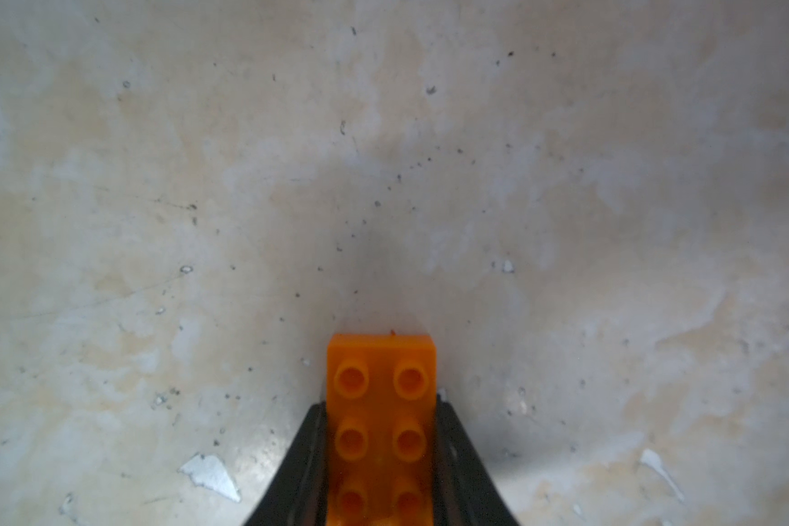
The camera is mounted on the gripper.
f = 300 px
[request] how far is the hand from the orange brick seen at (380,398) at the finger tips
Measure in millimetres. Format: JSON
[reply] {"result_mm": 22}
